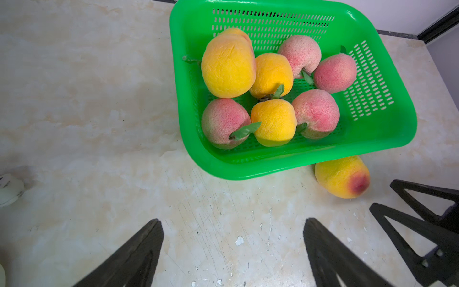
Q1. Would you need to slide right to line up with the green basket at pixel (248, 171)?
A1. Yes

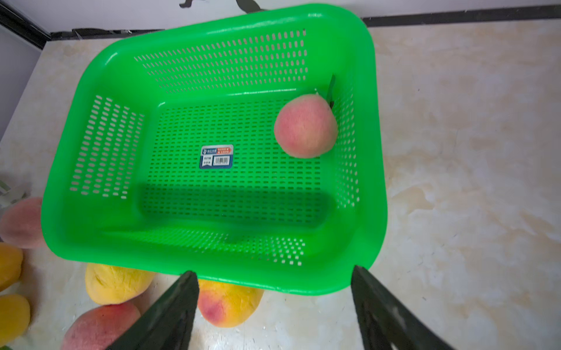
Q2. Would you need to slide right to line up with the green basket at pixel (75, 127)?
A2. No

